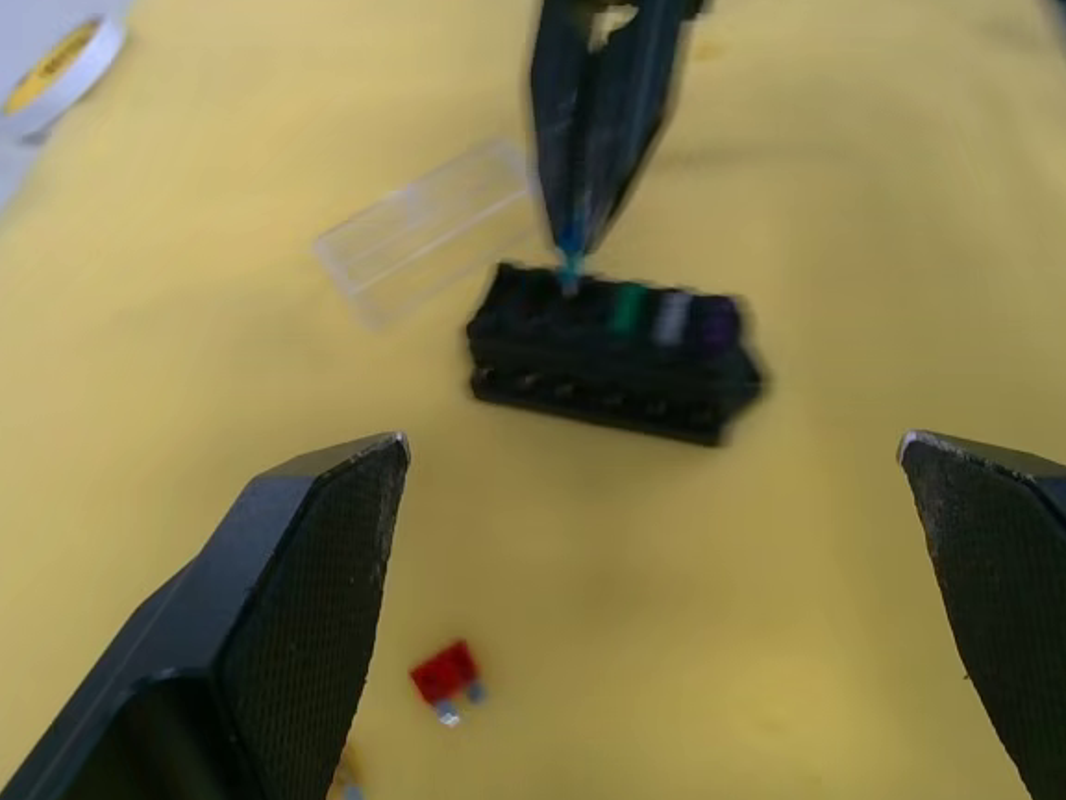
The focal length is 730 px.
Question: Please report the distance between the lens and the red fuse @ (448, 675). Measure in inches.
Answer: 8.4 in.

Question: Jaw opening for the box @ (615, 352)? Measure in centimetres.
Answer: 4.8 cm wide.

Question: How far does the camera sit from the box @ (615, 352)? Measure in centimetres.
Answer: 22.5 cm or so.

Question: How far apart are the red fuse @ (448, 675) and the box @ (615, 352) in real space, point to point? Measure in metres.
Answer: Approximately 0.109 m.

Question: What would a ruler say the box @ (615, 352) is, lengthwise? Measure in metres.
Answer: Estimated 0.101 m.

